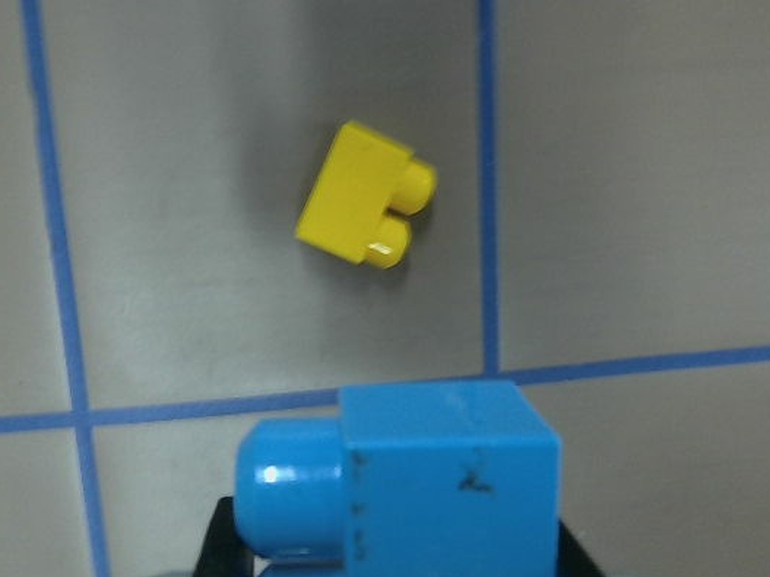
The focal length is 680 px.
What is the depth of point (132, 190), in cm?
36.8
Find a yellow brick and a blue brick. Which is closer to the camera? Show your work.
Yellow brick: pixel (364, 196), depth ≈ 34.6 cm
Blue brick: pixel (436, 500), depth ≈ 11.5 cm
Comparison: 11.5 < 34.6
Closer: blue brick
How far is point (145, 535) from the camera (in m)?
0.404
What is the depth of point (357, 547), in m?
0.116
